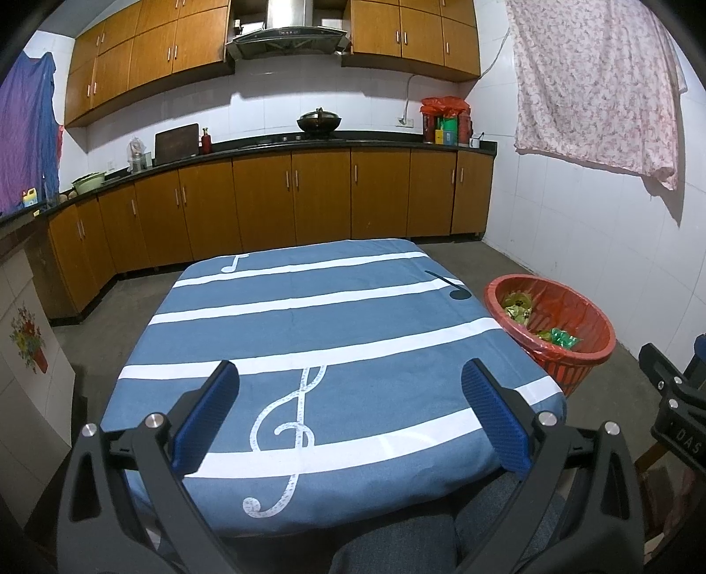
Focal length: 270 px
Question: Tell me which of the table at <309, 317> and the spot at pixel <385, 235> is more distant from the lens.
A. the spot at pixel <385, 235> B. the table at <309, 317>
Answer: A. the spot at pixel <385, 235>

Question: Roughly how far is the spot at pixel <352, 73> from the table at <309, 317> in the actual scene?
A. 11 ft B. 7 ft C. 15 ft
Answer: B. 7 ft

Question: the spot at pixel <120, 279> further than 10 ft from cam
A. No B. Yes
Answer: A. No

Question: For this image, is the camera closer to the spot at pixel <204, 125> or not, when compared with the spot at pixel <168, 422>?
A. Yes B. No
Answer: B. No

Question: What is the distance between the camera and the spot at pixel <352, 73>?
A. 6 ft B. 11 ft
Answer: A. 6 ft

